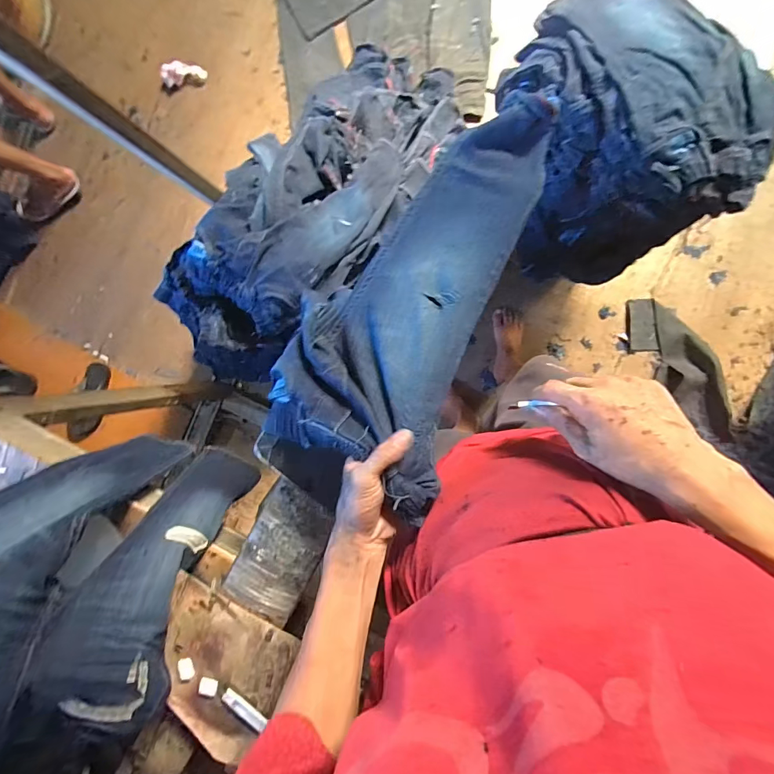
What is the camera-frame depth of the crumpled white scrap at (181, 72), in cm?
141.0
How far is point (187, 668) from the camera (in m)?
0.53
